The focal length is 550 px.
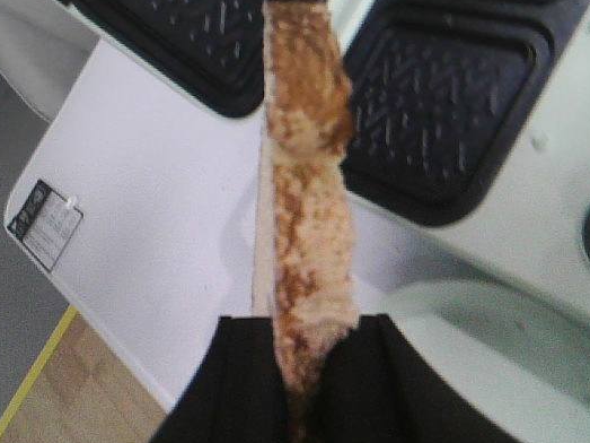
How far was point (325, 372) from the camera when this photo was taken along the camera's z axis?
93 mm

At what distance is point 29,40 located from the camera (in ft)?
2.686

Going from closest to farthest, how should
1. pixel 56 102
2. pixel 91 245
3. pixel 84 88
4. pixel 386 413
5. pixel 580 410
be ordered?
pixel 386 413, pixel 580 410, pixel 91 245, pixel 84 88, pixel 56 102

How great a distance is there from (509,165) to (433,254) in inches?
3.46

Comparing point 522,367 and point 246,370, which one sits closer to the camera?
point 246,370

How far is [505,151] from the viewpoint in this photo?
0.923 ft

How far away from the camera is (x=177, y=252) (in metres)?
0.486

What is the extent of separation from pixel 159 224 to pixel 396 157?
0.269 m

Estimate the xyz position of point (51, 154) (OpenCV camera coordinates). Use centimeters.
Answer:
(-29.5, -8.1, 67.4)

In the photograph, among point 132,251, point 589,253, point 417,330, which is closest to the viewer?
point 589,253

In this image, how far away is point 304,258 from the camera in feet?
0.285

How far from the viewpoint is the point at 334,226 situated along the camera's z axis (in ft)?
0.287

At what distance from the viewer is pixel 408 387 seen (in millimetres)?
86

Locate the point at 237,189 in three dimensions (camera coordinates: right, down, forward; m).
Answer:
(-0.049, -0.027, 0.472)

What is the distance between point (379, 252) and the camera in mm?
371

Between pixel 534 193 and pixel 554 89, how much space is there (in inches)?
2.21

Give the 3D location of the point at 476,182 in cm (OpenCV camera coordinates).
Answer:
(9.3, -2.0, 28.5)

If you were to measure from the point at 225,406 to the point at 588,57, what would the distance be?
26.8 centimetres

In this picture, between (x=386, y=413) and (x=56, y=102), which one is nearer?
(x=386, y=413)

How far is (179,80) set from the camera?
329mm

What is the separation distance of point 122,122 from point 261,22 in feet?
1.014

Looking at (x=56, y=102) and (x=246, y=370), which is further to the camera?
(x=56, y=102)

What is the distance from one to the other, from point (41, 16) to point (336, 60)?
2.828ft
